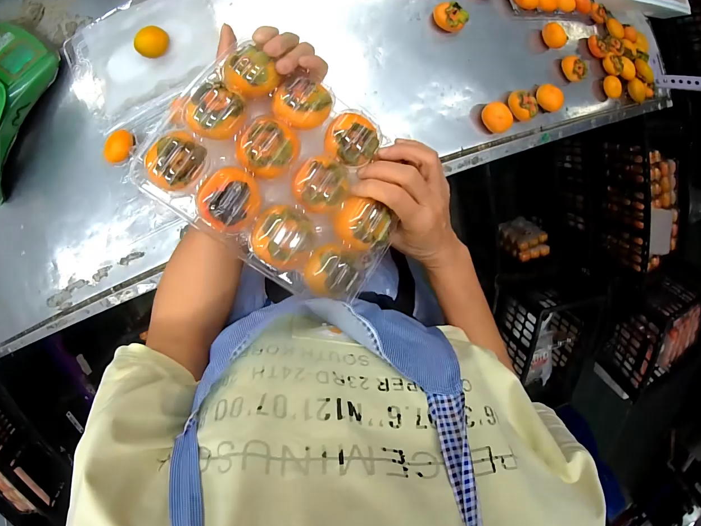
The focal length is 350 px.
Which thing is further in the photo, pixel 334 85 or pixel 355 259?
pixel 334 85

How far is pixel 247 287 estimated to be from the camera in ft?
1.237

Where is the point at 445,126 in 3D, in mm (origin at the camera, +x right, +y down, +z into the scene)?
(143, -199, 471)

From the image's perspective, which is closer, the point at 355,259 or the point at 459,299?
the point at 355,259

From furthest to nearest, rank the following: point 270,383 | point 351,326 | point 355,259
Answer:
point 355,259, point 351,326, point 270,383

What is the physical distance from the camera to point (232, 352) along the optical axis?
0.684 feet

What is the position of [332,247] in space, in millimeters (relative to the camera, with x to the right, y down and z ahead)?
(-15, -13, 286)

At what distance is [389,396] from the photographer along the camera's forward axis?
0.205m

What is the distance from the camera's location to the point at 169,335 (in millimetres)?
277

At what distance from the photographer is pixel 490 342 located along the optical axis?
369 mm

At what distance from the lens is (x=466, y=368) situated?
0.776 ft

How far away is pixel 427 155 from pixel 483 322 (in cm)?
19.4

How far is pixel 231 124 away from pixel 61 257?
0.426 m

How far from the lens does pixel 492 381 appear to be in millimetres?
255

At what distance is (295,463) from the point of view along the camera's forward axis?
0.160m

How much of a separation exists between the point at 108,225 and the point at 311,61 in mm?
385

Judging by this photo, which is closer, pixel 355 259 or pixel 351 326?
pixel 351 326

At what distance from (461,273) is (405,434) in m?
0.204

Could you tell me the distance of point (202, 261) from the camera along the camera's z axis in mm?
300

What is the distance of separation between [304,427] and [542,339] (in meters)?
1.328

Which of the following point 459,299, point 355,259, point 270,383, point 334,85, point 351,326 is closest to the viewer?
point 270,383

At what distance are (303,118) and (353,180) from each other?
0.068 metres

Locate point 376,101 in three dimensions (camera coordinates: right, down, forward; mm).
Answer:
(41, -223, 443)
